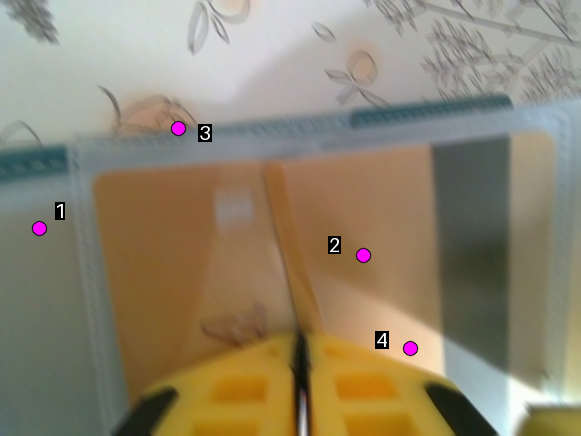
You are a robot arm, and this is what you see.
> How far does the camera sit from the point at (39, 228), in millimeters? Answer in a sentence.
That's 70 mm.
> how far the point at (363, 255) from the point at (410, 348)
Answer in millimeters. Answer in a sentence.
It comes to 37 mm.
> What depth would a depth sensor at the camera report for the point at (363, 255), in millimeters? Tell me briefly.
Estimated at 101 mm.
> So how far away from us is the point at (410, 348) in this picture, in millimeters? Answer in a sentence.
That's 112 mm.
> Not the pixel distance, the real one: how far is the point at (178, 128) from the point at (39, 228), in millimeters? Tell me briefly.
Looks like 35 mm.
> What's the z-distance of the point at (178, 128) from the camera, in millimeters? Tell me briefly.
Roughly 78 mm from the viewpoint.
